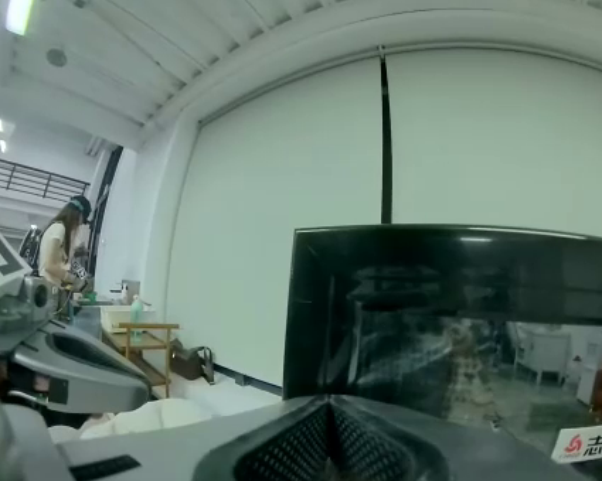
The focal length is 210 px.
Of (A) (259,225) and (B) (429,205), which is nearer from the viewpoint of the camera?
(B) (429,205)

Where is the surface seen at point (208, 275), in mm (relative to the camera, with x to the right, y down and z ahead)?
(-613, 212, 1381)

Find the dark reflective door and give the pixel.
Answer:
[520,330]

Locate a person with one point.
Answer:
(60, 251)

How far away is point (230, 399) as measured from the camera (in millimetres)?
1033

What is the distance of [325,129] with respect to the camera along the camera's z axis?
3.863 feet

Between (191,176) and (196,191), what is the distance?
8.01 inches

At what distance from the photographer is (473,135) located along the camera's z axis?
79.0 centimetres

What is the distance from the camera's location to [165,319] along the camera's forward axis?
5.137 feet

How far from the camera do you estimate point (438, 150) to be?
0.866m

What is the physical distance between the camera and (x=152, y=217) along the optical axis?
1591mm

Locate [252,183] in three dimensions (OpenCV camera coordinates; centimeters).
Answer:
(-29.7, -35.5, 134.4)

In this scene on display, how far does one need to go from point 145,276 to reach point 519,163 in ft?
7.810

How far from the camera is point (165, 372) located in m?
1.131

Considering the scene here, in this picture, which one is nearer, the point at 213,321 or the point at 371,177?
the point at 371,177

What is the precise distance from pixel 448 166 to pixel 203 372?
1886 millimetres

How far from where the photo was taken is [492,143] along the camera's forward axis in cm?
73.7

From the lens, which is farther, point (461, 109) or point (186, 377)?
point (186, 377)

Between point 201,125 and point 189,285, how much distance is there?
144.1 cm
